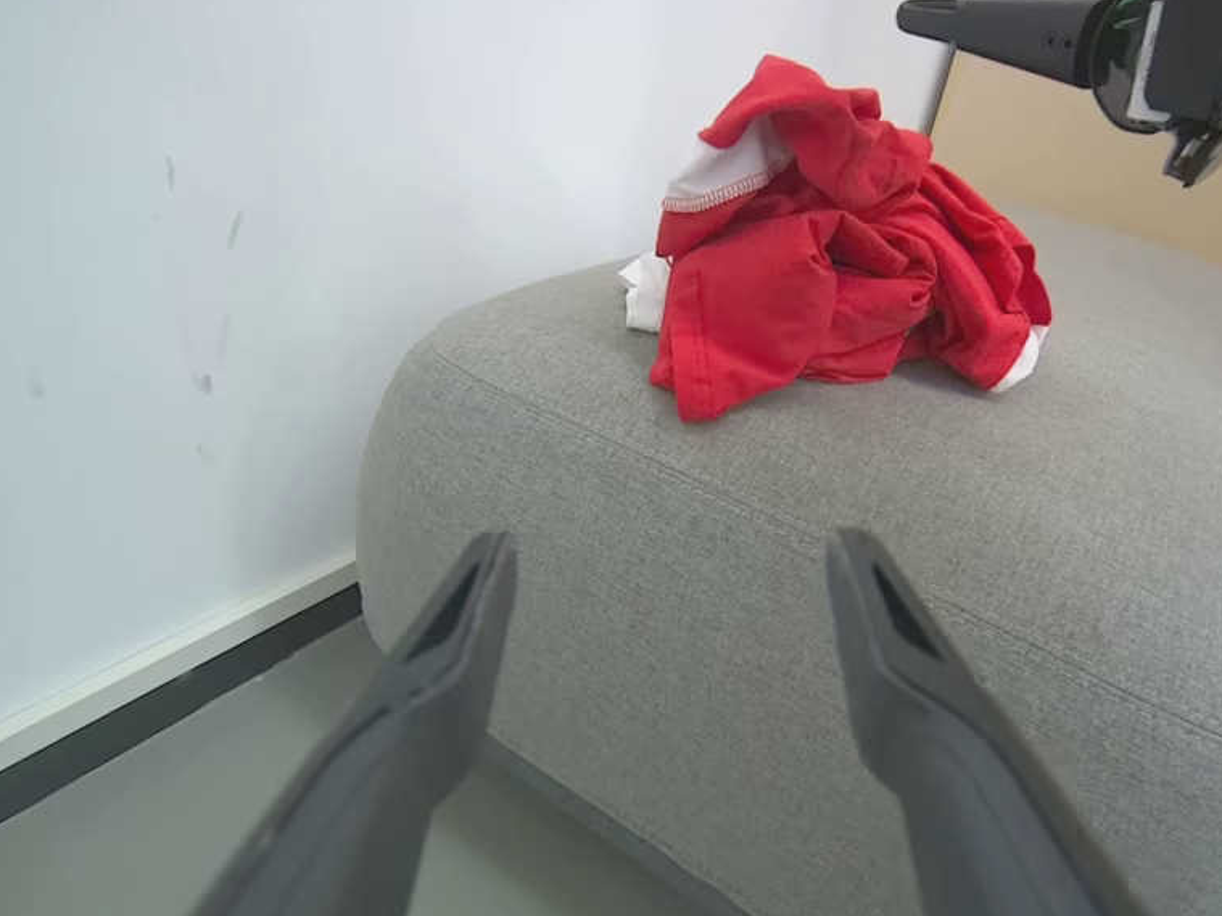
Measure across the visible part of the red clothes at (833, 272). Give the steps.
True span ≈ 15.2 cm
Edges: (813, 70), (845, 383)
Apparent span = √((845 − 813)² + (383 − 70)²) = 315 px
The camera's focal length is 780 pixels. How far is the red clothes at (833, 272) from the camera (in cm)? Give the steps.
Depth = focal length × true span / apparent span = 780 × 15.2 / 315 = 37.6 cm
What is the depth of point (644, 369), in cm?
42.6
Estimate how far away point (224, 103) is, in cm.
42.7
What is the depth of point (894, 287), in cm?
40.1
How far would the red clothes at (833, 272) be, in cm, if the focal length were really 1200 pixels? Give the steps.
Depth = focal length × true span / apparent span = 1200 × 15.2 / 315 = 57.9 cm
